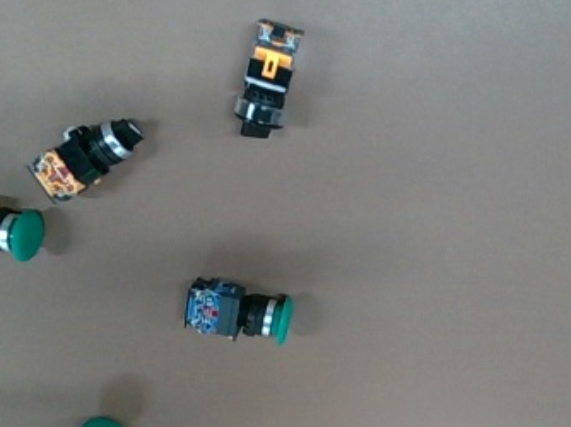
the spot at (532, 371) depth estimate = 52.0 centimetres
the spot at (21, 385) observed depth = 56.5 centimetres
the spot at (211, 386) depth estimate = 55.0 centimetres
